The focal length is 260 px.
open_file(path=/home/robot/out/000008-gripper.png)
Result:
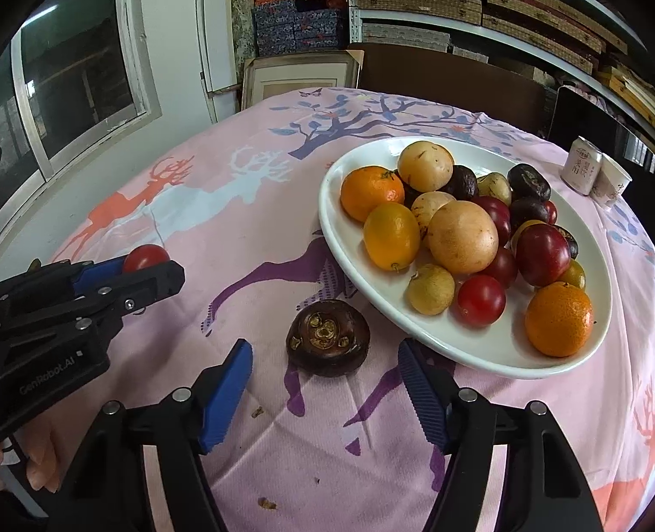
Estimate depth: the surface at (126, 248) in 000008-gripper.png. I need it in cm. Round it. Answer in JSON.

{"answer_cm": 19}

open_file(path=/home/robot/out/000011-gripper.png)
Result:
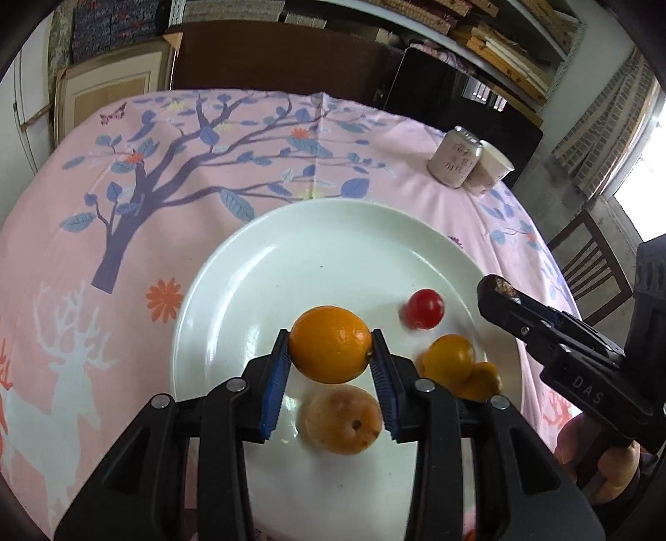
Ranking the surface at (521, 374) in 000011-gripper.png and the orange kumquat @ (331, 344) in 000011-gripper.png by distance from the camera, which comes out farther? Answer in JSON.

{"answer": "surface at (521, 374) in 000011-gripper.png"}

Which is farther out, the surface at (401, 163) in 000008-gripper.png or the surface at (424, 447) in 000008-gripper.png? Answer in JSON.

{"answer": "surface at (401, 163) in 000008-gripper.png"}

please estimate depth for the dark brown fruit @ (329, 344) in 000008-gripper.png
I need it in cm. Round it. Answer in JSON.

{"answer_cm": 12}

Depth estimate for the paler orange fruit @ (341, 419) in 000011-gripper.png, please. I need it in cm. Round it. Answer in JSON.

{"answer_cm": 11}

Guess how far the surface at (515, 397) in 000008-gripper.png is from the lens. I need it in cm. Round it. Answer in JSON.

{"answer_cm": 11}

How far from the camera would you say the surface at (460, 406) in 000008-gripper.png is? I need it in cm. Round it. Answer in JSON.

{"answer_cm": 7}

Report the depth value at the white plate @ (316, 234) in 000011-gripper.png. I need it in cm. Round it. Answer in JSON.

{"answer_cm": 20}

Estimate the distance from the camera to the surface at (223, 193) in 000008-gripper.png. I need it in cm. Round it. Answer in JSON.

{"answer_cm": 24}

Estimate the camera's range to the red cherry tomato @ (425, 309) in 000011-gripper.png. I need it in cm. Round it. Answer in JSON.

{"answer_cm": 18}

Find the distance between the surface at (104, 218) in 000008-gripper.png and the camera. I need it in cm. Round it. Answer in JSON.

{"answer_cm": 23}

